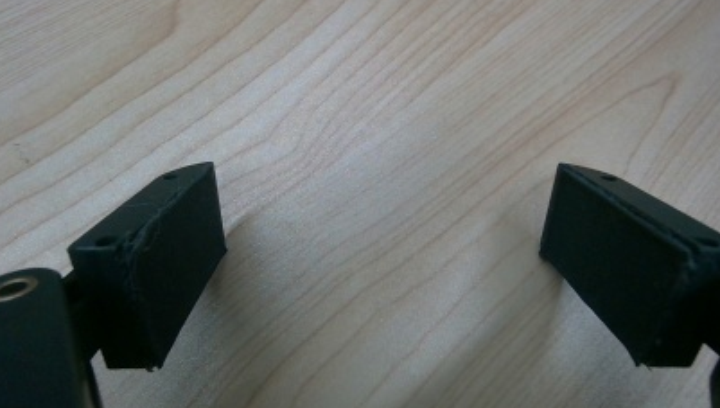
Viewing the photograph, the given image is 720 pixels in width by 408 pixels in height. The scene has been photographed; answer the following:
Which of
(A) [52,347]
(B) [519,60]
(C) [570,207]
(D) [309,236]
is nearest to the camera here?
(A) [52,347]

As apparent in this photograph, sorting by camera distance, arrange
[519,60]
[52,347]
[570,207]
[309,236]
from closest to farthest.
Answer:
[52,347], [570,207], [309,236], [519,60]

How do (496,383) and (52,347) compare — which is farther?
(496,383)

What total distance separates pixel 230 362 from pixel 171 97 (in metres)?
0.09

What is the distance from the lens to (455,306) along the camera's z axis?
103 millimetres

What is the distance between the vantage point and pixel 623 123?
0.13 m

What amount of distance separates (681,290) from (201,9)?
0.525 feet

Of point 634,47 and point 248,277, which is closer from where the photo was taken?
point 248,277

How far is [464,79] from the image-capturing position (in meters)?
0.13

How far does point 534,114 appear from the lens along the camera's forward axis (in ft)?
0.42

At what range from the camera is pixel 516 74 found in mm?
133

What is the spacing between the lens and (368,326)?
101 mm

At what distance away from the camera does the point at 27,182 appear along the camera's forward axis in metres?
0.12

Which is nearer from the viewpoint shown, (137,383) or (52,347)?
(52,347)

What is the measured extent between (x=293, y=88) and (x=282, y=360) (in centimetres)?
8.3

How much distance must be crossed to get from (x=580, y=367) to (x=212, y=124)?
124mm

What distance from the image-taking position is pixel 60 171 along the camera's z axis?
0.12m

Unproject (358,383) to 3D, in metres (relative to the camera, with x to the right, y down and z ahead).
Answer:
(0.000, 0.044, 0.095)

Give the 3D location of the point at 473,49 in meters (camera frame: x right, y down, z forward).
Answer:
(0.040, -0.055, 0.137)

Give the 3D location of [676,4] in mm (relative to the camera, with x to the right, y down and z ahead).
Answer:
(121, -77, 148)

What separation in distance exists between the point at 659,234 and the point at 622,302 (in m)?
0.02

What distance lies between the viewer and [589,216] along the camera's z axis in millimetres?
81

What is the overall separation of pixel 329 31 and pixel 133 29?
0.230ft
